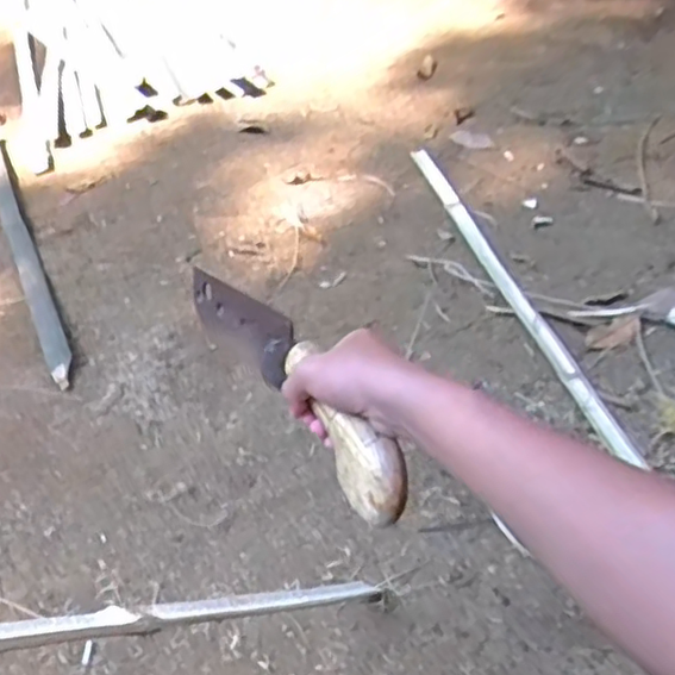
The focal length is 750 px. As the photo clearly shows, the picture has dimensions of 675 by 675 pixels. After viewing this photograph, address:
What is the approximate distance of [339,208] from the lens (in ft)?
4.881

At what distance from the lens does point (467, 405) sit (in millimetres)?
456

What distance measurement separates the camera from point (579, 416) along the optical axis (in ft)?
3.375

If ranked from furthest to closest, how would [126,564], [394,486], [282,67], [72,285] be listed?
[282,67] → [72,285] → [126,564] → [394,486]

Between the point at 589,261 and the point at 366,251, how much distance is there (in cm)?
39.5

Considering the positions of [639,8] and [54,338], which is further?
[639,8]

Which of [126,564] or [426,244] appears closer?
[126,564]

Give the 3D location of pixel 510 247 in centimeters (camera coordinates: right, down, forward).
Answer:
(30.7, -15.9, 137.6)

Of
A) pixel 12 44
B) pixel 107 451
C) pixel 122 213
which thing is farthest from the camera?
pixel 12 44

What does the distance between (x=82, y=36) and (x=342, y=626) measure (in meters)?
2.096

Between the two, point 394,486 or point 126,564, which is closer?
point 394,486

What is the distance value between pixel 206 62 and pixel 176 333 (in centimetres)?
116.4

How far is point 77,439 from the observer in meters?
1.027

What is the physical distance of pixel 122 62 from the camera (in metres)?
2.101

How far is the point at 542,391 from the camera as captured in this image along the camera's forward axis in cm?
107.7

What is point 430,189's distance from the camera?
4.979 ft

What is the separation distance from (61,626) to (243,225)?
1.104 m

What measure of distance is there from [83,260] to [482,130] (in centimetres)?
90.5

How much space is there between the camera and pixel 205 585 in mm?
875

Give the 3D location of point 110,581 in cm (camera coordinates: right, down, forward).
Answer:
(-27.4, 29.4, 87.8)

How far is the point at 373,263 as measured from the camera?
1.358 metres

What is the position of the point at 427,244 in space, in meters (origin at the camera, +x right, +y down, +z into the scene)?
(0.162, -0.165, 1.381)

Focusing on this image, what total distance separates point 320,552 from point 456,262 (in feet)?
2.075
